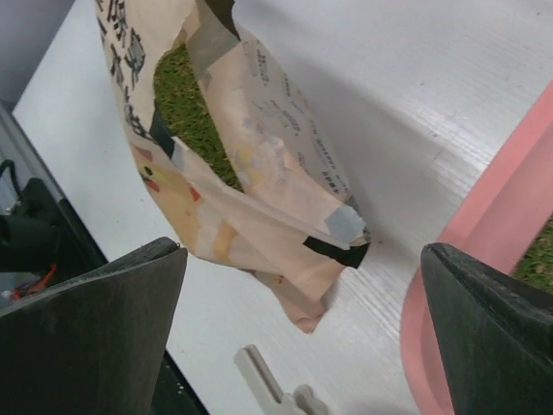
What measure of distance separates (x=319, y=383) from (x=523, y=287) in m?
0.254

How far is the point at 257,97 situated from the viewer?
0.659 ft

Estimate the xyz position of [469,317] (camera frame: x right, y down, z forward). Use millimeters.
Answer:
(50, 28, 105)

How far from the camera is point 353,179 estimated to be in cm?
32.6

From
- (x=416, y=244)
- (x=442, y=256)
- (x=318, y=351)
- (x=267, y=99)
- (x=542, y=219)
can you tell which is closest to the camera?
(x=442, y=256)

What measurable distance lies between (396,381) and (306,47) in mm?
281

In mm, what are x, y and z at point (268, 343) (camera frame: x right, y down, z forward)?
(-6, 112, 349)

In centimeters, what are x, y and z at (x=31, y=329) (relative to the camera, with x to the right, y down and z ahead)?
(-4.1, 2.0, 7.4)

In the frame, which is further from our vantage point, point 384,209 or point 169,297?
point 384,209

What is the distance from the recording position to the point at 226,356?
14.61 inches

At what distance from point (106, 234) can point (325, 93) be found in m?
0.294

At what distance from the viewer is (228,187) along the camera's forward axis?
18.7 cm

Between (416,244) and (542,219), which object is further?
(416,244)

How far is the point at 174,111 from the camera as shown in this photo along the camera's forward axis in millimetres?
191

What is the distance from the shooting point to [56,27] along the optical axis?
2.113 feet

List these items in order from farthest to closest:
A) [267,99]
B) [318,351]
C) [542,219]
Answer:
[318,351] > [267,99] > [542,219]

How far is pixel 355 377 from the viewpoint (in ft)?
1.004

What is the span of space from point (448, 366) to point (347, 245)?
0.199ft

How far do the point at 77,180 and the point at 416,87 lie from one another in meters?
0.412

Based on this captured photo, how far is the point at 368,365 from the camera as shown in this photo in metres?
0.302

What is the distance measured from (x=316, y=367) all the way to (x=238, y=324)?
80 millimetres

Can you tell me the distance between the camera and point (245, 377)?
1.160 feet

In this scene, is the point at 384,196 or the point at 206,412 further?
the point at 206,412
